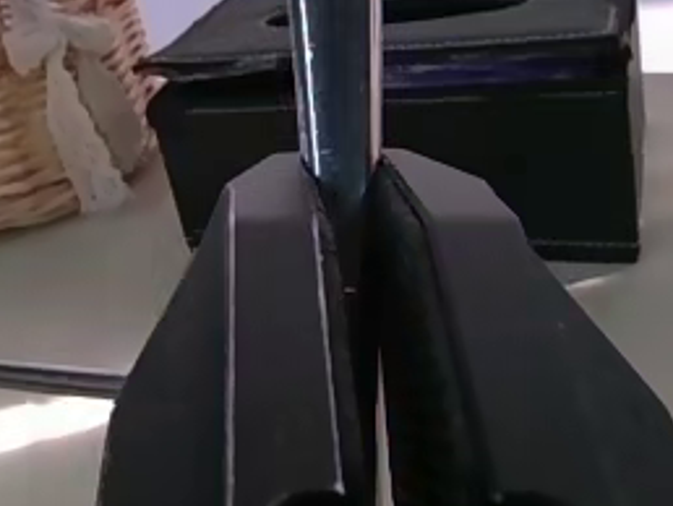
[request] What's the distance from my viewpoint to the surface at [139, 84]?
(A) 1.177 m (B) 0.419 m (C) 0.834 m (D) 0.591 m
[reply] D
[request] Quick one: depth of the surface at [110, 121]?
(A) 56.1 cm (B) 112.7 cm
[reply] A
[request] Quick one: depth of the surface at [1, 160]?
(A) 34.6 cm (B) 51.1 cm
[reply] B
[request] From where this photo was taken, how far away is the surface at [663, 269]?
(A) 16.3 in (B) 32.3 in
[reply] A
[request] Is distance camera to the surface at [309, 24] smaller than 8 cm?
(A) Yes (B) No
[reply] B
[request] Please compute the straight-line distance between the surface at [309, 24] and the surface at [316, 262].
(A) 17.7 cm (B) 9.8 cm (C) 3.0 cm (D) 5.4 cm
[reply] C
